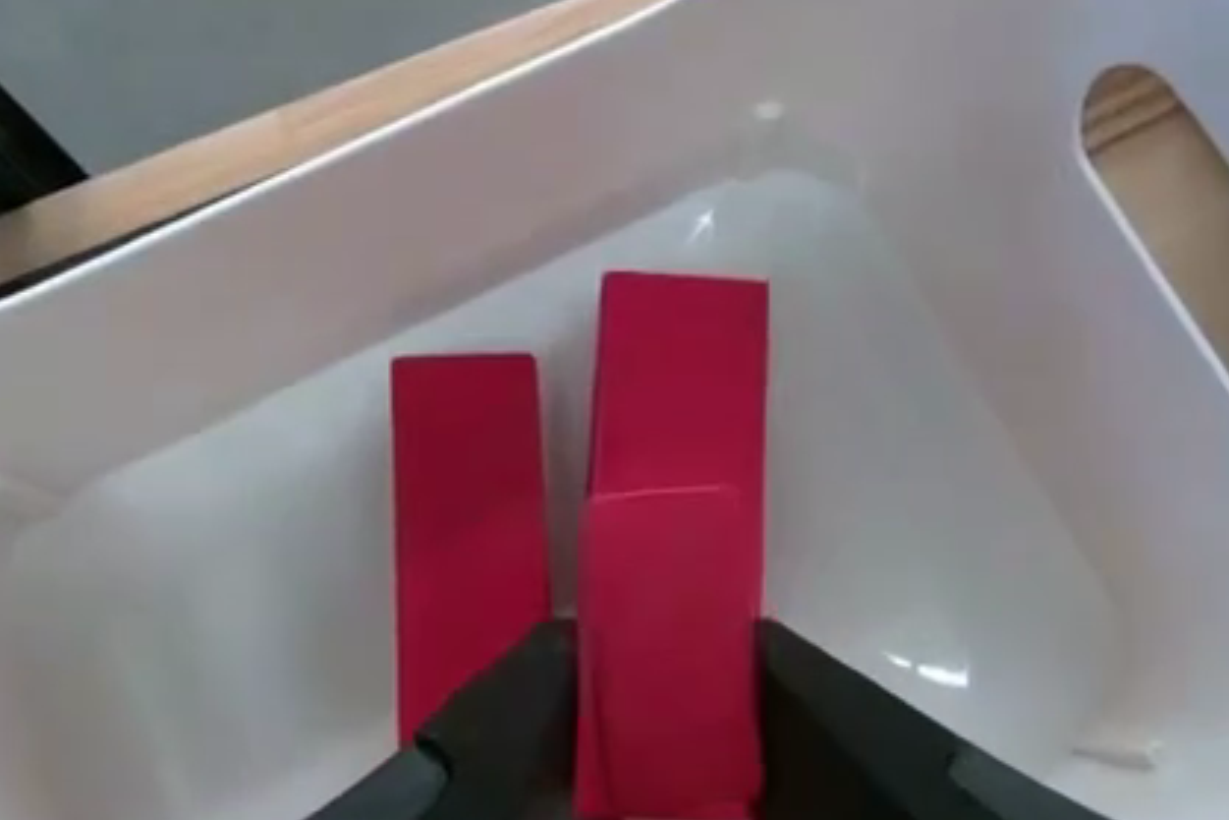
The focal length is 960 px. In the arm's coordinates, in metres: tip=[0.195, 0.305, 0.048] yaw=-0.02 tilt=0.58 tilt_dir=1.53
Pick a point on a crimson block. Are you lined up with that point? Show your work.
Crimson block: at (673, 600)
Going straight down, the gripper lands at: (672, 668)
Error right in the picture ≈ 0.000 m
Error up in the picture ≈ 0.006 m
Picture right, in the arm's axes = (cos(yaw), sin(yaw)) = (cos(-0.02), sin(-0.02)) = (1.000, -0.020)
Picture up, in the arm's axes = (-sin(yaw), cos(yaw)) = (0.020, 1.000)
Move = error right × picture right + error up × picture up = 0.000 × (1.000, -0.020) + 0.006 × (0.020, 1.000) = (0.000, 0.006) m
New position = tip + move = (0.195, 0.305) + (0.000, 0.006) = (0.195, 0.311) m
Length of the move = √(0.000² + 0.006²) = 0.006 m
Lined up (within 0.02 m)? 0.006 < 0.02, so yes
